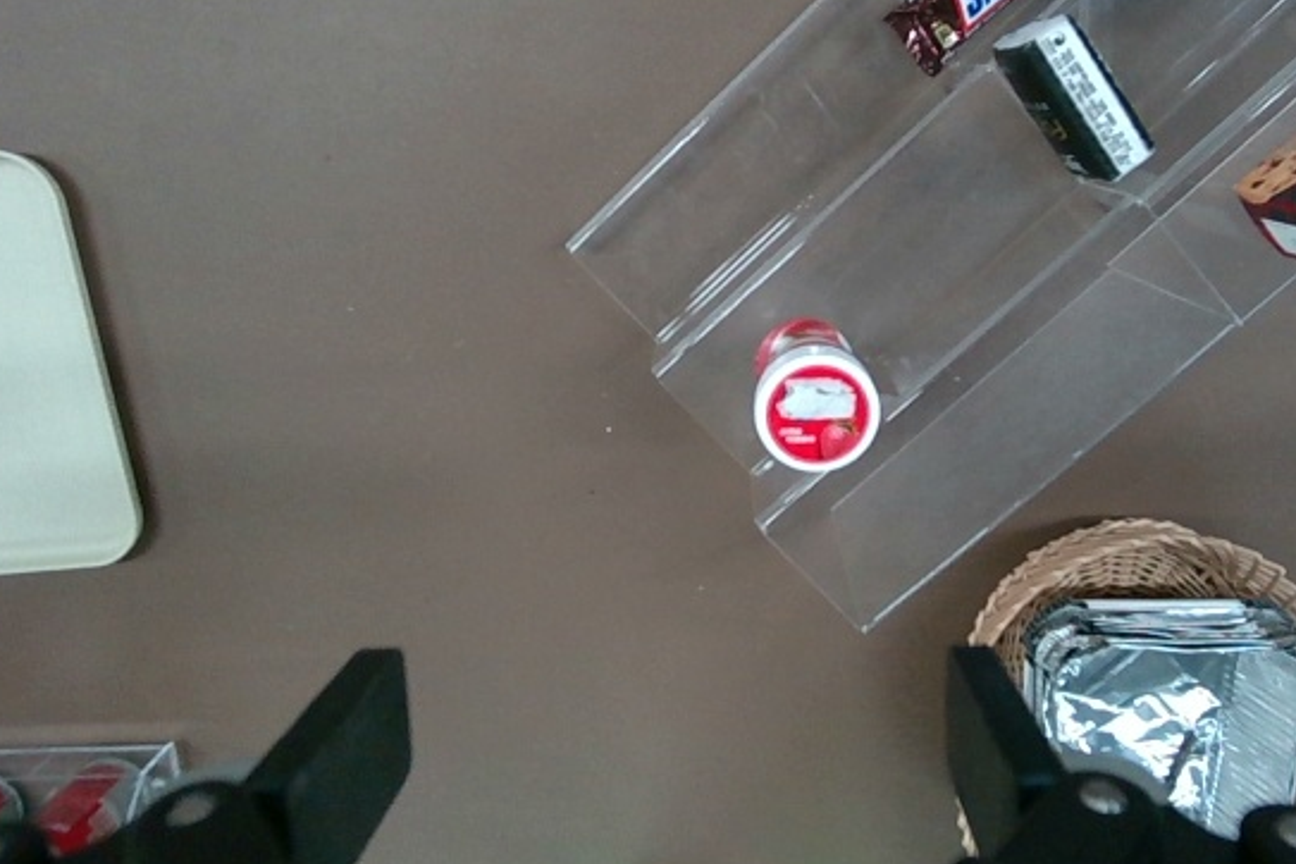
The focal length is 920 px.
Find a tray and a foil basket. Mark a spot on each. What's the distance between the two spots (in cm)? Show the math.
Tray: pixel (27, 385), depth ≈ 57.0 cm
Foil basket: pixel (1156, 650), depth ≈ 52.9 cm
Offset across the image ≈ 70.4 cm
Depth offset = 57.0 − 52.9 = 4.1 cm
Distance = √(offset across the image² + depth offset²) = √(70.4² + 4.1²) = 70.5 cm
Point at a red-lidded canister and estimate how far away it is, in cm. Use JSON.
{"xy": [817, 399], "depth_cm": 39.8}
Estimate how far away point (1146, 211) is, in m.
0.411
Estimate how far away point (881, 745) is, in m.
0.630
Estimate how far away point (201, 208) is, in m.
0.549
